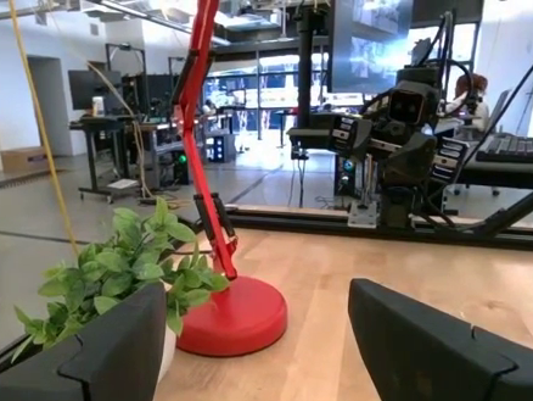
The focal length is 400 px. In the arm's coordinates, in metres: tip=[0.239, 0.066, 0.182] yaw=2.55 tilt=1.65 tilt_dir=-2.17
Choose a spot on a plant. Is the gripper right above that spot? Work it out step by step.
Plant: at (119, 266)
Going straight down, the gripper lands: below the image
Error right in the image ≈ -0.085 m
Error up in the image ≈ 0.171 m
Image right, in the arm's axes = (cos(yaw), sin(yaw)) = (cos(2.55), sin(2.55)) = (-0.830, 0.558)
Image up, in the arm's axes = (-sin(yaw), cos(yaw)) = (-0.558, -0.830)
Move = error right × image right + error up × image up = -0.085 × (-0.830, 0.558) + 0.171 × (-0.558, -0.830) = (-0.025, -0.189) m
Goal = tip + move = (0.239, 0.066) + (-0.025, -0.189) = (0.214, -0.123) m
Length of the move = √((-0.025)² + (-0.189)²) = 0.191 m
Lined up (within 0.02 m)? 0.191 ≥ 0.02, so no
